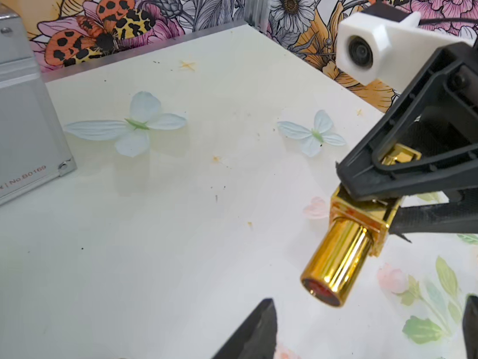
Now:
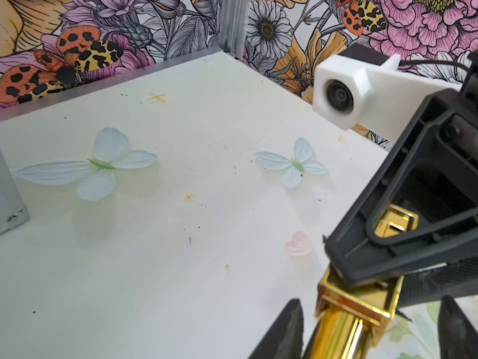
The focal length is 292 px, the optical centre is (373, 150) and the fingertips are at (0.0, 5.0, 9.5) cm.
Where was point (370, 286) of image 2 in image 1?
[373, 203]
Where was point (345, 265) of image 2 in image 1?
[353, 184]
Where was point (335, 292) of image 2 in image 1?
[344, 205]
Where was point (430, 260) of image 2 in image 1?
[425, 185]
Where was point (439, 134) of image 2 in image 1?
[446, 83]
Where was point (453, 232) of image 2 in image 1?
[448, 165]
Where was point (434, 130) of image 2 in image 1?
[441, 80]
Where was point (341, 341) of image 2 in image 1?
[348, 240]
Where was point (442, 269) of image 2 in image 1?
[443, 205]
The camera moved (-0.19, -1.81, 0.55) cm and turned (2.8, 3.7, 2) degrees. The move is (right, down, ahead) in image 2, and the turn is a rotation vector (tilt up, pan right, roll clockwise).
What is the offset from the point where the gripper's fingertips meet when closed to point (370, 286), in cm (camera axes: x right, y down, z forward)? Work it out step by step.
Match in image 1: (373, 203)
Lens distortion: small
Corrected for the turn = (373, 203) rotated by (-2.8, -3.7, -2) degrees = (356, 218)
Parallax in y = 218 - 286 = -68 px
Pixels from centre = 218 - 150 = 68 px
Depth = (focal length * move down - pixels from centre * move ahead) / parallax = (292 * (-1.81) - 68 * 0.55) / (-68) = (-528.52 - 37.4) / (-68) = -565.92 / (-68) = 8.3 cm
Right of the camera ~ -0.1 cm
Down from the camera ~ 3.6 cm
Offset = (right, down, depth) - fingertips = (-0.1, 3.6, 8.3) - (0.0, 5.0, 9.5) = (-0.1, -1.4, -1.2) cm
Would closing now pinch that exact spot? no
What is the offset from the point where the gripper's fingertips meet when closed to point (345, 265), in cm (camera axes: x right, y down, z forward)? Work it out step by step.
Match in image 1: (353, 184)
Lens distortion: small
Corrected for the turn = (353, 184) rotated by (-2.8, -3.7, -2) degrees = (335, 200)
Parallax in y = 200 - 265 = -65 px
Pixels from centre = 200 - 150 = 50 px
Depth = (focal length * move down - pixels from centre * move ahead) / parallax = (292 * (-1.81) - 50 * 0.55) / (-65) = (-528.52 - 27.5) / (-65) = -556.02 / (-65) = 8.6 cm
Right of the camera ~ -0.8 cm
Down from the camera ~ 3.2 cm
Offset = (right, down, depth) - fingertips = (-0.8, 3.2, 8.6) - (0.0, 5.0, 9.5) = (-0.8, -1.8, -0.9) cm
Would closing now pinch that exact spot? no
